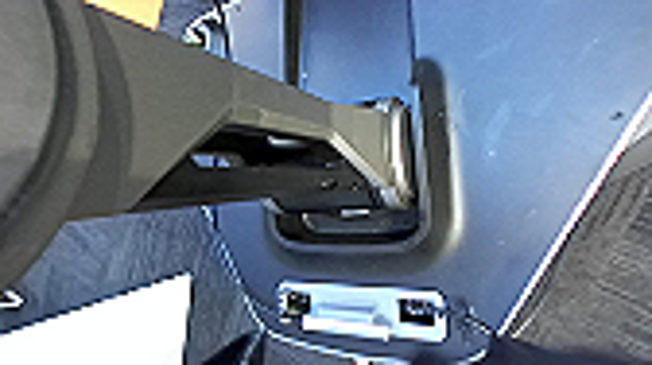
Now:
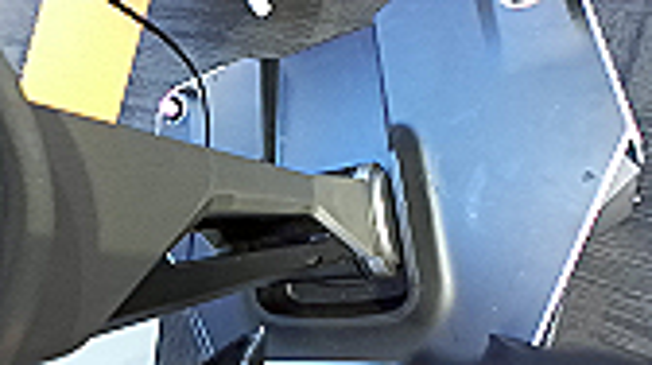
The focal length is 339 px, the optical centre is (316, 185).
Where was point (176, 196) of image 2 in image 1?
[201, 99]
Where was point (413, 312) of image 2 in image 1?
[422, 242]
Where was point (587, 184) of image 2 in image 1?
[616, 123]
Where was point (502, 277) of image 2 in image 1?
[513, 214]
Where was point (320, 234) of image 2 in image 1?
[335, 162]
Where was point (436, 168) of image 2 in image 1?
[458, 105]
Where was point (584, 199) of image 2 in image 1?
[608, 141]
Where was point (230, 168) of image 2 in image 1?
[251, 82]
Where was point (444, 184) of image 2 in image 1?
[464, 121]
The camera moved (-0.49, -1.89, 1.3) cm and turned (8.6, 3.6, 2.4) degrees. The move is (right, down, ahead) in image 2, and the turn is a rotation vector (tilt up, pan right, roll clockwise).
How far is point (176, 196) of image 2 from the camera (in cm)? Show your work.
Match in image 1: (201, 99)
Lens distortion: small
Without the rotation = (201, 99) rotated by (-8.6, -3.6, -2.4) degrees = (177, 155)
Disparity in y = 155 − 196 = -41 px
Pixels from centre = 155 − 185 = -30 px
Depth = (focal length × move down − pixels from centre × move ahead) / disparity = (339 × (-1.89) − (-30) × 1.3) / (-41) = (-640.71 − (-39)) / (-41) = -601.71 / (-41) = 14.7 cm
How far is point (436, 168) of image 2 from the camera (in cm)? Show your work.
Match in image 1: (458, 105)
Lens distortion: small
Without the rotation = (458, 105) rotated by (-8.6, -3.6, -2.4) degrees = (428, 153)
Disparity in y = 153 − 168 = -15 px
Pixels from centre = 153 − 185 = -32 px
Depth = (focal length × move down − pixels from centre × move ahead) / disparity = (339 × (-1.89) − (-32) × 1.3) / (-15) = (-640.71 − (-41.6)) / (-15) = -599.11 / (-15) = 39.9 cm
